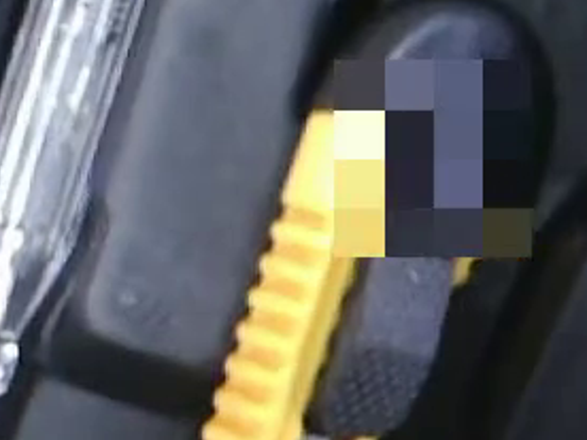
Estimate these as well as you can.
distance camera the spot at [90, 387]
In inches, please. That's 5.3 in.
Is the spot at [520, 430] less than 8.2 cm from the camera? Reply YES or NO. NO
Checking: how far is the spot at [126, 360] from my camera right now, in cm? It's roughly 12.5 cm from the lens.
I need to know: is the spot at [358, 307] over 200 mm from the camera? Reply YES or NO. NO
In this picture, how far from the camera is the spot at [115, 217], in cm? It's 12.3 cm away.
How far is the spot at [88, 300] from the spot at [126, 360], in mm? Somewhere around 8 mm.
